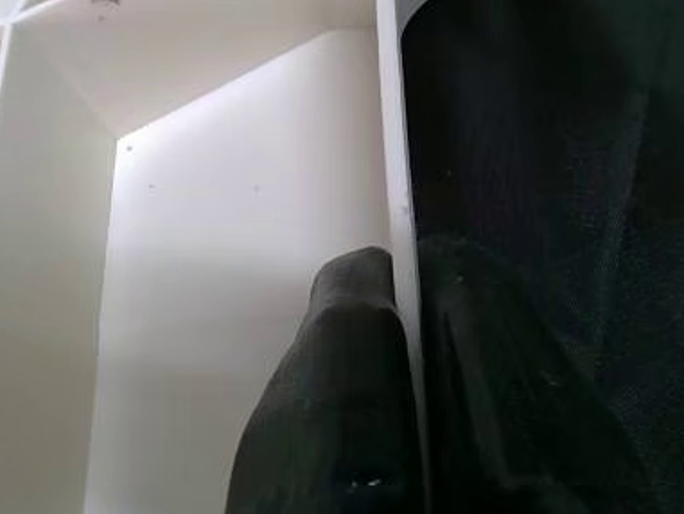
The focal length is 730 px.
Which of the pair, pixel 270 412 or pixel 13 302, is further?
pixel 13 302

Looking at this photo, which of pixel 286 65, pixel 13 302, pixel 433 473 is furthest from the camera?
pixel 286 65

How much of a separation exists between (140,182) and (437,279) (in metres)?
0.084

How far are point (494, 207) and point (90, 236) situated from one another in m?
0.073

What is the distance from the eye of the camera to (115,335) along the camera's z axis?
131 mm

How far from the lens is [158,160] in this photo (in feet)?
0.472

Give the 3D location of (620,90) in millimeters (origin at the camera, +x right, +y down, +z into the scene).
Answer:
(46, -27, 119)

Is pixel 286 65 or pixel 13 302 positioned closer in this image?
pixel 13 302

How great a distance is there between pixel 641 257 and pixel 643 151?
0.018m

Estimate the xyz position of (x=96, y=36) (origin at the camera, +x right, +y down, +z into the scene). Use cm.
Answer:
(-4.2, -3.8, 12.4)

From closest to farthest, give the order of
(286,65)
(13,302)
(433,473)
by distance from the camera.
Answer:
(433,473) → (13,302) → (286,65)

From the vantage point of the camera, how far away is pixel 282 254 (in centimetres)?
12.9

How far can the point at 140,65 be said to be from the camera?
13.3 cm

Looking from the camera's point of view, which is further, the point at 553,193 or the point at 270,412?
the point at 553,193

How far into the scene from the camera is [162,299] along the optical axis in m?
0.132

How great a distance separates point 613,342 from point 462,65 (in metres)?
0.051

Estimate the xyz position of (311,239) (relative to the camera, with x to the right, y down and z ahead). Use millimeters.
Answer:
(-5, -3, 128)

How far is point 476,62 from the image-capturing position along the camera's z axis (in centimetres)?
12.2

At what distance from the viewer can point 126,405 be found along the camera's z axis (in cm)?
12.5

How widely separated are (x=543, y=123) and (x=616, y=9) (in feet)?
0.085

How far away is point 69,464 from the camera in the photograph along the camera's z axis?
117mm

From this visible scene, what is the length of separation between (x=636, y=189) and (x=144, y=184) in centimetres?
9.0

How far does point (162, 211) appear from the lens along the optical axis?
14.0 cm
